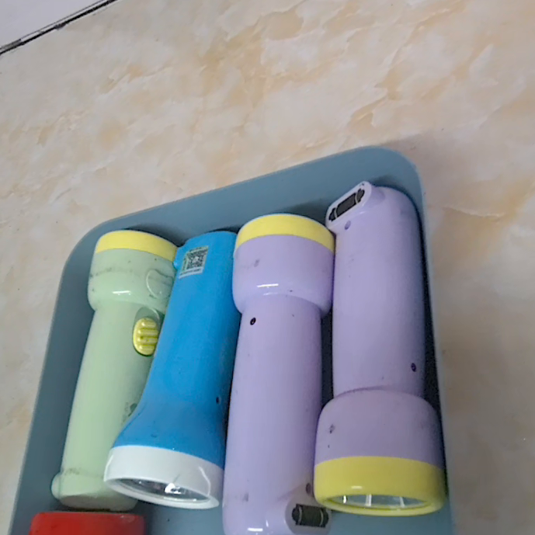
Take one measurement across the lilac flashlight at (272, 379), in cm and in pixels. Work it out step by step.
True span ≈ 3.5 cm
Edges: (233, 379), (321, 380)
Span in the image = √((321 - 233)² + (380 - 379)²) = 88 px
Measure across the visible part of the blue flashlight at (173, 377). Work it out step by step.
True span ≈ 11.6 cm
Edges: (160, 503), (188, 241)
Span in the image = √((188 - 160)² + (503 - 241)²) = 263 px
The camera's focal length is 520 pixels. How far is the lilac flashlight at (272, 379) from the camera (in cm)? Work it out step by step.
Depth = focal length · true span / span in the image = 520 · 3.5 / 88 = 20.7 cm
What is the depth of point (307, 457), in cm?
19.4
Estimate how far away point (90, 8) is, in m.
0.48
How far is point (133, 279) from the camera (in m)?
0.25
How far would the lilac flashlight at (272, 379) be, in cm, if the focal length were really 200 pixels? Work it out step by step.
Depth = focal length · true span / span in the image = 200 · 3.5 / 88 = 8.0 cm
